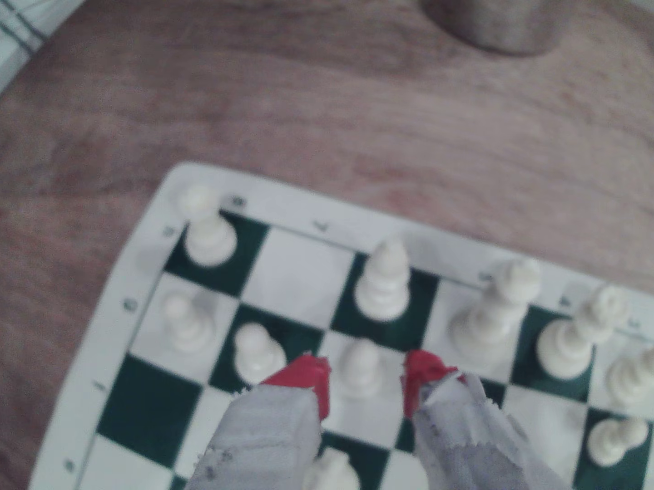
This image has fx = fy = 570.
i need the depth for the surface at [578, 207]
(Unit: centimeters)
25.1 cm

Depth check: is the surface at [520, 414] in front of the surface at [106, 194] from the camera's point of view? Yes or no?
yes

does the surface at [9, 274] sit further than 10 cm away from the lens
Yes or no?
yes

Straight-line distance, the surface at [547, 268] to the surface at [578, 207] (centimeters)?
4.2 cm

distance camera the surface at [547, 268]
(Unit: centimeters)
23.4 cm

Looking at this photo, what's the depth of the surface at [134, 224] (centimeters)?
24.5 cm

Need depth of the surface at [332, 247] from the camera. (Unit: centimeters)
23.9 cm

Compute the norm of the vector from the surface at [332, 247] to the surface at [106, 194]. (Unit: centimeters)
11.4 cm

